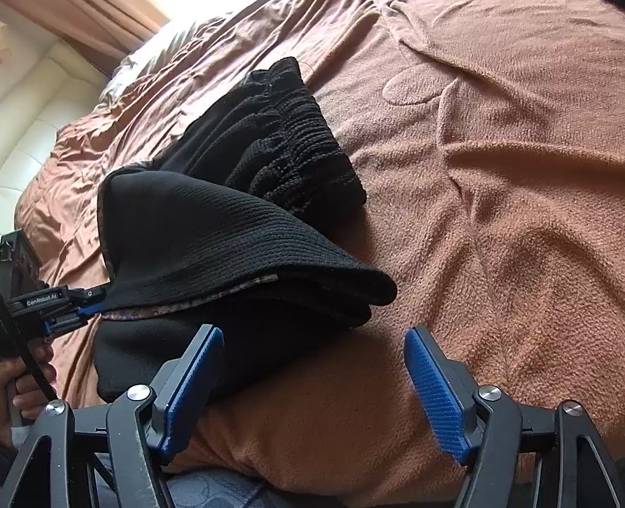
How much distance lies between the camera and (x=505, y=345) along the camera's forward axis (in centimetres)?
12.1

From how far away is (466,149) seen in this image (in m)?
0.17

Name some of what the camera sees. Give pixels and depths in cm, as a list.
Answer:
- pants (233,251): 16.6 cm
- brown blanket (545,210): 13.0 cm

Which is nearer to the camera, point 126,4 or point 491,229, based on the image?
point 491,229

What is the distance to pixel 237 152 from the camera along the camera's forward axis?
0.751ft

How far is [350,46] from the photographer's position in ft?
1.01

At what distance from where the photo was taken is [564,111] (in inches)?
5.65

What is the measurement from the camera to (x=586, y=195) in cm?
12.0

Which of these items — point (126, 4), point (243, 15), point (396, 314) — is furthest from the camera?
point (126, 4)

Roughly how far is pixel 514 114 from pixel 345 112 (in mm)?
136

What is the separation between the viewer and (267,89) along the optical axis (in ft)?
0.81

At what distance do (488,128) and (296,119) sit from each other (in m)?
0.13

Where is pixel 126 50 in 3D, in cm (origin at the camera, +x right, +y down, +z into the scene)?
(-106.2, -114.8, 134.0)

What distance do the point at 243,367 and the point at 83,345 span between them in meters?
0.35

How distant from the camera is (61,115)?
121.5cm

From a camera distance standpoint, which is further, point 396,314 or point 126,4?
point 126,4

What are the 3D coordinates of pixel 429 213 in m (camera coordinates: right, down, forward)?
(0.065, -0.023, 0.172)

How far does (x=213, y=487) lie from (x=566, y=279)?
219 mm
